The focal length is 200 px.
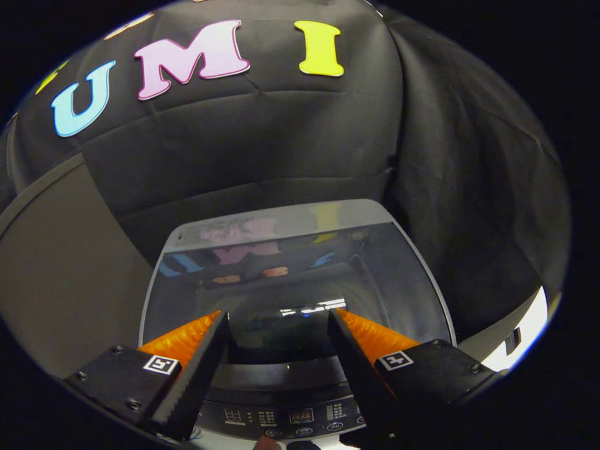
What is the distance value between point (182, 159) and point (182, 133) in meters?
0.094

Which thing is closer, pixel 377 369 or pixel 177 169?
pixel 377 369

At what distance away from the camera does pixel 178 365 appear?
0.203ft

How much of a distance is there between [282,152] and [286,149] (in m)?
0.018

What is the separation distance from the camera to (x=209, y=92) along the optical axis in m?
0.426

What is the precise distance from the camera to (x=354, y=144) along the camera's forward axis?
0.653 m

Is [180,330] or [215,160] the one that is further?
[215,160]

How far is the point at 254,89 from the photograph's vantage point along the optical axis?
46.1 cm

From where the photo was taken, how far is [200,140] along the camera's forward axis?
51.0cm

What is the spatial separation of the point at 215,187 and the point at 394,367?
66.3 cm

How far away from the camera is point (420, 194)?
0.658 meters

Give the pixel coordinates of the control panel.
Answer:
(285, 419)

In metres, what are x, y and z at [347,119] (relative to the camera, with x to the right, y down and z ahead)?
(0.168, -0.405, 0.593)

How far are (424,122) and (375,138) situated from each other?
21.0 centimetres

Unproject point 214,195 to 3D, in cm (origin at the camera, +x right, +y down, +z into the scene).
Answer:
(-27.5, -11.4, 62.1)

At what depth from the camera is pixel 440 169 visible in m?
0.555

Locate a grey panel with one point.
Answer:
(60, 280)

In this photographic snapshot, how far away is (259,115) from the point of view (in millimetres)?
519

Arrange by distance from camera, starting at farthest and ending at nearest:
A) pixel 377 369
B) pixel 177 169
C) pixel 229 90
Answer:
1. pixel 177 169
2. pixel 229 90
3. pixel 377 369
